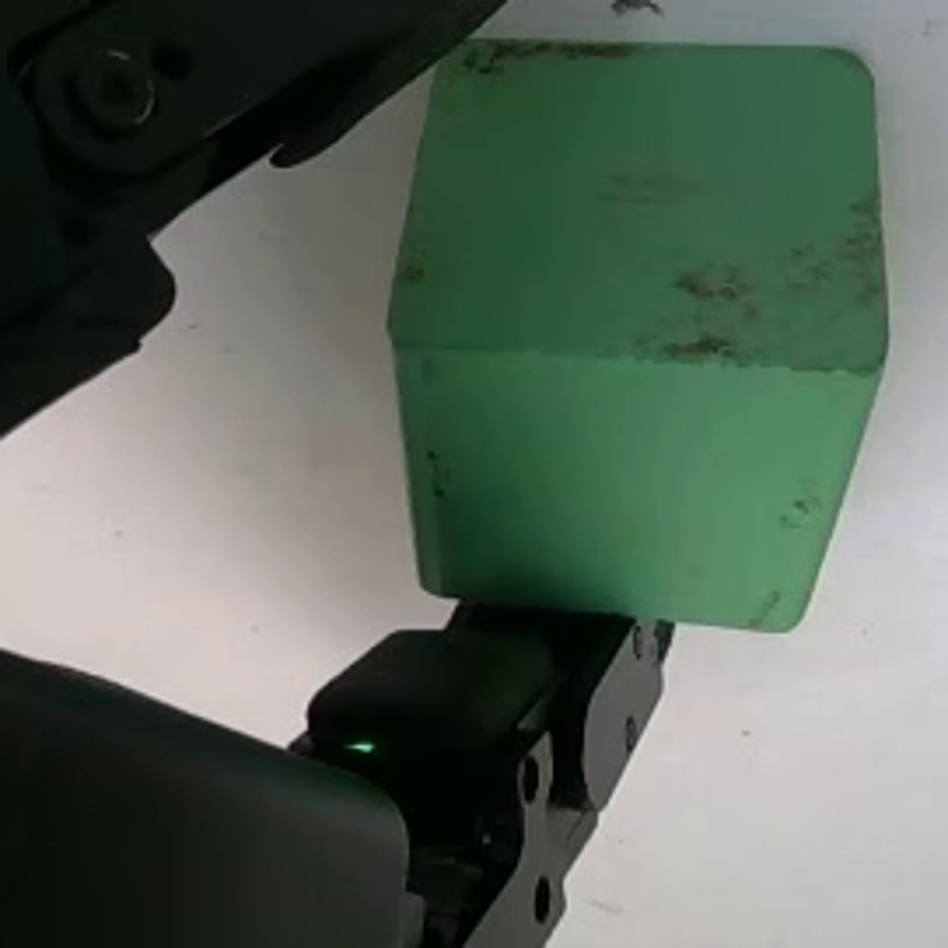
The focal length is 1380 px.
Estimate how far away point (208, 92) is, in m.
0.09
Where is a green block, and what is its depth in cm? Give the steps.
Location: (645, 292)
Edges: (392, 328), (885, 341)
Span in pixels = √((885 − 392)² + (341 − 328)²) = 493 px
Actual span ≈ 4.5 cm
Depth = focal length × actual span / span in pixels = 1380 × 4.5 / 493 = 12.6 cm
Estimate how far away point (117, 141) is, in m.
0.09
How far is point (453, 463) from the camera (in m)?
0.14
